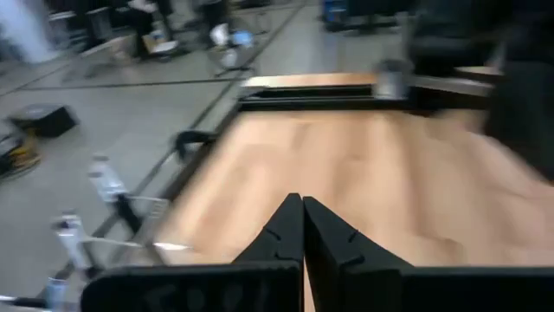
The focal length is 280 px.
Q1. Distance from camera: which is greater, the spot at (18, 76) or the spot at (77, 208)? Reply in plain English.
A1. The spot at (18, 76) is deeper.

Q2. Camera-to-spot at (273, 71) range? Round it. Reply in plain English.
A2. 10 feet from the camera.

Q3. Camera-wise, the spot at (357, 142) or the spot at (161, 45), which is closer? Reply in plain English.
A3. I'd say the spot at (357, 142).

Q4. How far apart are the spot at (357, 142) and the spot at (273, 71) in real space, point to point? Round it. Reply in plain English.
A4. 9 feet

